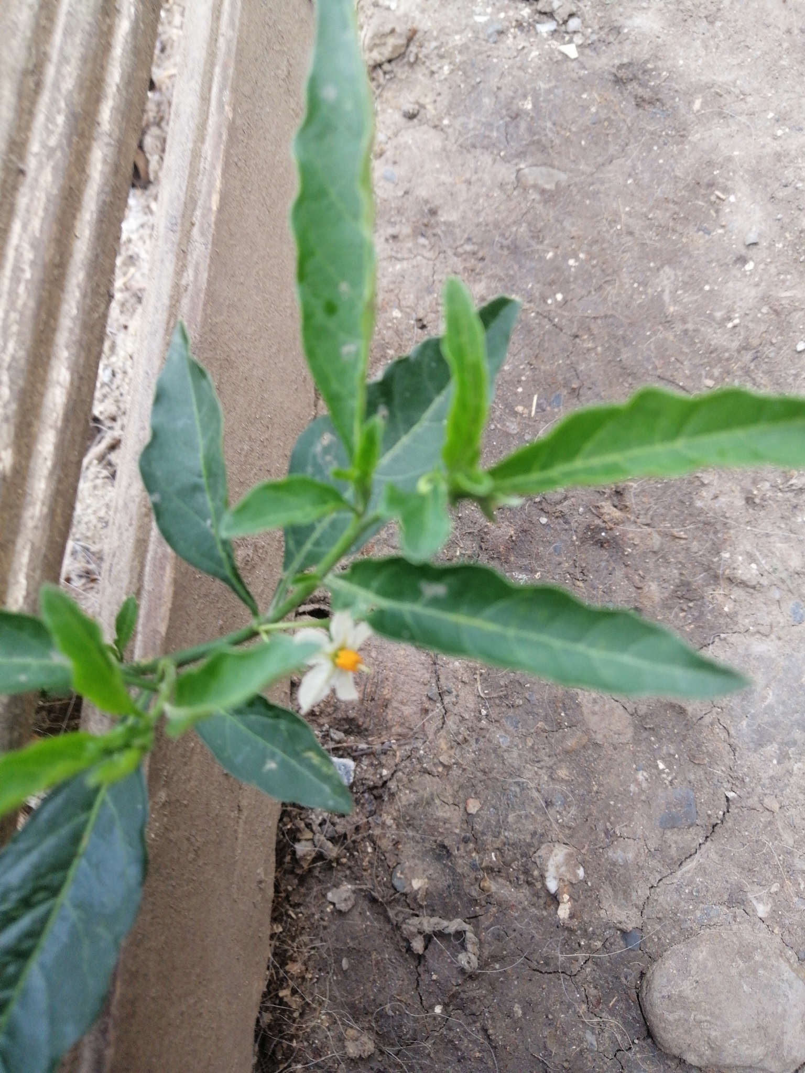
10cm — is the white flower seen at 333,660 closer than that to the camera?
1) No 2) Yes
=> 1) No
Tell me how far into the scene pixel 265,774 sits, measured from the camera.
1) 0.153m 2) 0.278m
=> 1) 0.153m
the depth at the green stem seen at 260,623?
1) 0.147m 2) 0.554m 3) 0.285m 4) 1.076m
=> 1) 0.147m
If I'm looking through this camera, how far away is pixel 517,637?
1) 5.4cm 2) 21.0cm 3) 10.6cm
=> 3) 10.6cm
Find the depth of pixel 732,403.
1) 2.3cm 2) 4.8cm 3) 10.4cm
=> 3) 10.4cm
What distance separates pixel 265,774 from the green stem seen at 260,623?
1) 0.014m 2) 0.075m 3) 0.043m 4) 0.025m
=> 4) 0.025m
